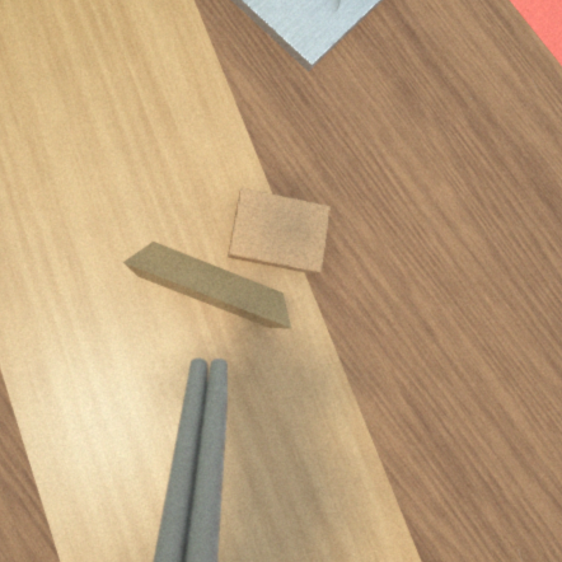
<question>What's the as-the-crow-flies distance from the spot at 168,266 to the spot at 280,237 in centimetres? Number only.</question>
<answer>8</answer>
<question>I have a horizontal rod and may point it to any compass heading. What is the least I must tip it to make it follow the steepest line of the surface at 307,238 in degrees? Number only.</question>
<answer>0</answer>
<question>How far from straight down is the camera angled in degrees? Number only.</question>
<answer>15</answer>
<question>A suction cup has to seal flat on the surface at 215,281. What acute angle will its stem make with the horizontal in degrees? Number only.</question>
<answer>24</answer>
